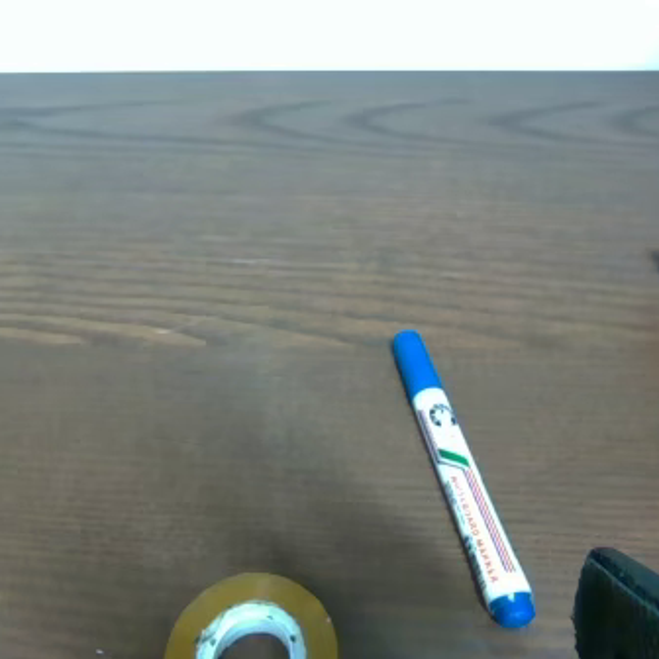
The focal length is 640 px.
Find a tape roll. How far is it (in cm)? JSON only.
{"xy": [253, 605], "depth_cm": 21.6}
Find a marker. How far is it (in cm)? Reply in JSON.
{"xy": [489, 548], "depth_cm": 23.1}
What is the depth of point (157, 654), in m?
0.221
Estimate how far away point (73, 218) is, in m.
0.410
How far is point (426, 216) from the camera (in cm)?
40.1
